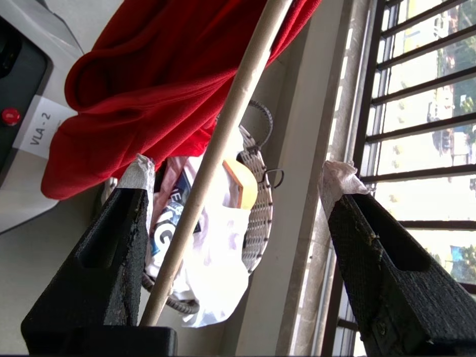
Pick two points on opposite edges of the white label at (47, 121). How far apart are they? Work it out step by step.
True size ≈ 10.0 cm
Edge pixels: (34, 153), (56, 102)
Apparent size = √((56 − 34)² + (153 − 102)²) = 56 px
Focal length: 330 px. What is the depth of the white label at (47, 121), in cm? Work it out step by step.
Depth = focal length × true size ÷ apparent size = 330 × 10.0 ÷ 56 = 58.9 cm
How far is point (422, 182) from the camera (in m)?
1.002
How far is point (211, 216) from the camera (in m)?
0.617
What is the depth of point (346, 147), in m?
1.012
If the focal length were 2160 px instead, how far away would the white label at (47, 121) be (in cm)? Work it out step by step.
Depth = focal length × true size ÷ apparent size = 2160 × 10.0 ÷ 56 = 385.7 cm
